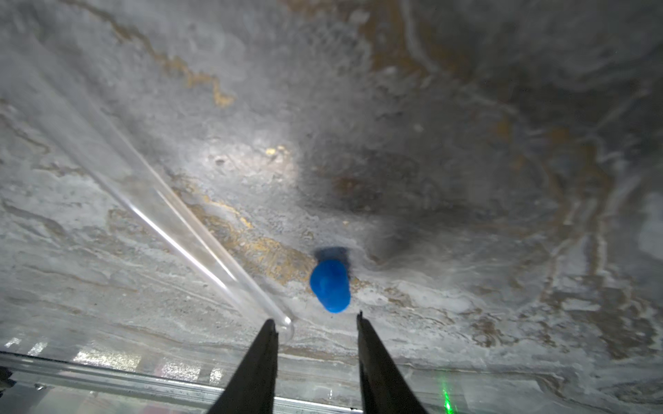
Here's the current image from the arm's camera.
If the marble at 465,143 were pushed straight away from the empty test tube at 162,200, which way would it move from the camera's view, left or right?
right
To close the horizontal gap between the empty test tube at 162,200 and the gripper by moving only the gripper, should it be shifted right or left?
left
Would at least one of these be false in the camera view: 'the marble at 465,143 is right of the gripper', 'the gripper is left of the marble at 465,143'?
no
